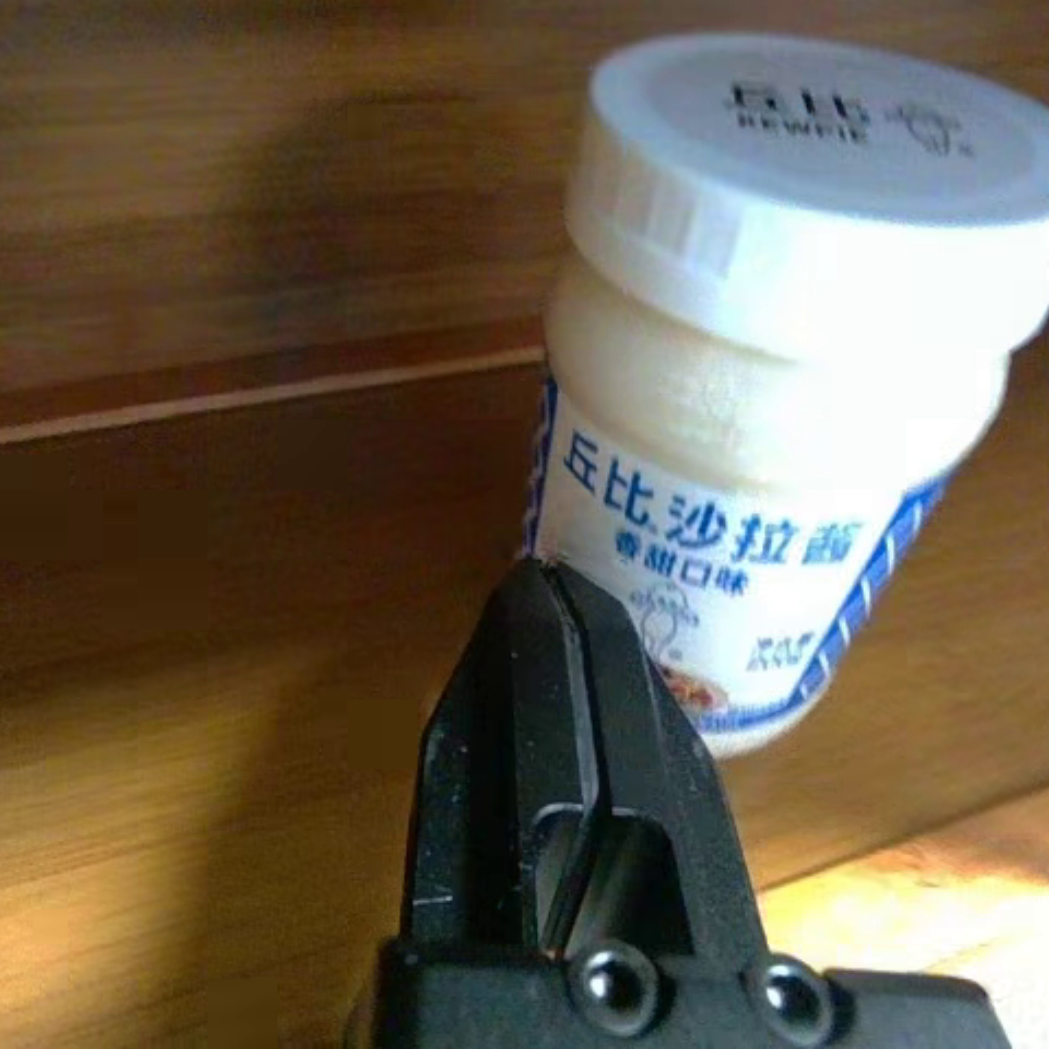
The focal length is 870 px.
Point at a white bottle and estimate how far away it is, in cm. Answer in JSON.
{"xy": [824, 234], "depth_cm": 7.4}
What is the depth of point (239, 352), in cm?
19.7
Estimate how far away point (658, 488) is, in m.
0.100
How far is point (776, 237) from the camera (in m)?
0.075
